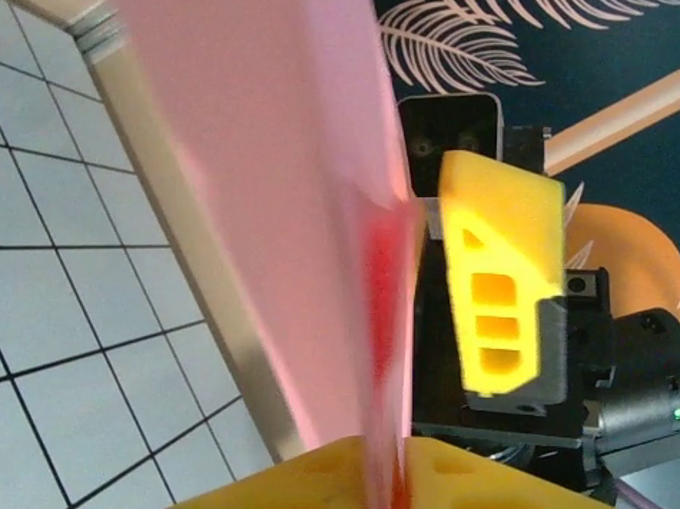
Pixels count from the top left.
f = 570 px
Work out how far the surface at <677, 413> is from the surface at <78, 126>. Reply in plain English.
Around 63.3 cm, point to point.
I'd like the distance from the camera to the surface at <455, 286>. Reply in plain English.
The surface at <455, 286> sits about 13.3 cm away.
Does the surface at <428, 30> or the surface at <218, 465> sit farther from the camera? Reply in plain English.
The farther one is the surface at <428, 30>.
What distance separates the surface at <381, 488> from the camera? Reply in plain English.
Approximately 7.4 cm.
So which is further, the surface at <171, 493> or the surface at <677, 413>? Reply in plain English.
The surface at <171, 493> sits farther back.
